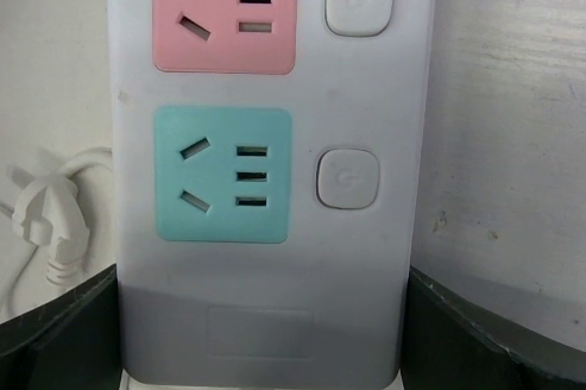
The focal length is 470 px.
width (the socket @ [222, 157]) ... 0.03 metres
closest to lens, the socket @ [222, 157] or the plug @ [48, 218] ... The socket
